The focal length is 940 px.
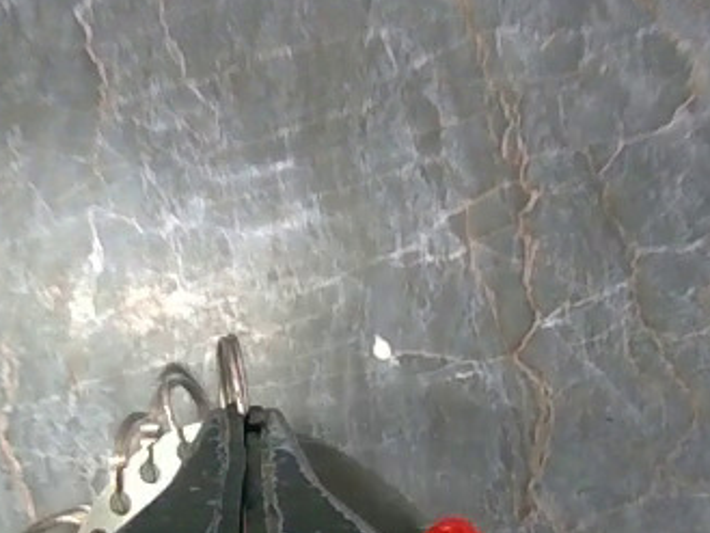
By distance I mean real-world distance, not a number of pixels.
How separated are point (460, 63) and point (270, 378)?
78mm

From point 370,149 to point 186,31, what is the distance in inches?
2.05

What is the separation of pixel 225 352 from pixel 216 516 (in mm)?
94

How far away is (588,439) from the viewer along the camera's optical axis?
17.8cm

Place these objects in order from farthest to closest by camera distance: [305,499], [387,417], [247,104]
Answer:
[247,104], [387,417], [305,499]

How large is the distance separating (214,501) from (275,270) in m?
0.097

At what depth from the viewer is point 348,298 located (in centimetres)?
19.0

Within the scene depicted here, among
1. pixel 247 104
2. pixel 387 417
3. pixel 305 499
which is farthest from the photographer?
pixel 247 104

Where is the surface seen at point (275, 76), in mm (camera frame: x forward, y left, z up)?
(207, 18, 41)

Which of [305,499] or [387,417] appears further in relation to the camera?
[387,417]

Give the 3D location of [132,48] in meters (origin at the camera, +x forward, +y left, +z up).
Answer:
(0.213, 0.051, 0.050)

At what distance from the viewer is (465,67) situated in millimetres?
202

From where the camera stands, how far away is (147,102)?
208 millimetres

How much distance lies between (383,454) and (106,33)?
0.378 ft

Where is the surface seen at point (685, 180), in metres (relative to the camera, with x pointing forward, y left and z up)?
(0.191, -0.064, 0.016)

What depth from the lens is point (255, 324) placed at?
7.50 inches

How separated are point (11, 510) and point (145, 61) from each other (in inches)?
4.06

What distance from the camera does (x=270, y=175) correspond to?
0.655 feet

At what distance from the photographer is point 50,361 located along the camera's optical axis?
0.632ft

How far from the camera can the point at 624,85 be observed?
0.198 m

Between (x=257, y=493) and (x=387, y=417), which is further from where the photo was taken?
(x=387, y=417)

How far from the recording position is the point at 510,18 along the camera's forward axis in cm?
20.5
